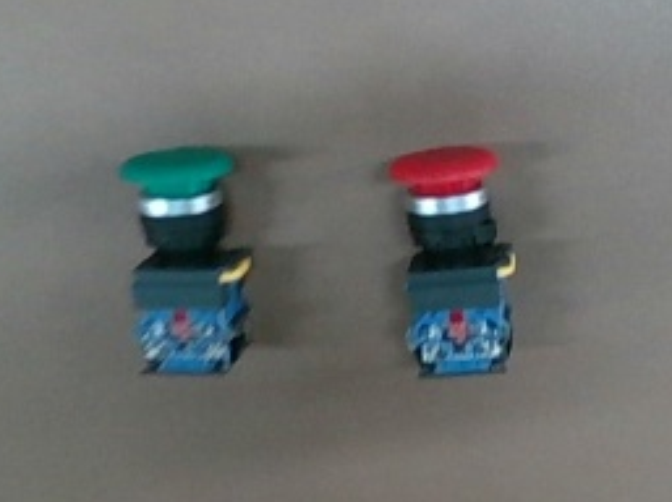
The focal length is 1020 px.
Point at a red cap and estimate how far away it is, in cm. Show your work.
Location: (445, 171)
Endpoints: (390, 172), (487, 172)
Size in pixels = 487 - 390 = 97 px
Physical size: about 3.3 cm
Depth = focal length * physical size / size in pixels = 1020 * 3.3 / 97 = 34.7 cm
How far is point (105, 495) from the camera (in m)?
0.412
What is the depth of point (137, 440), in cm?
40.6
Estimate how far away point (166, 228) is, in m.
0.354
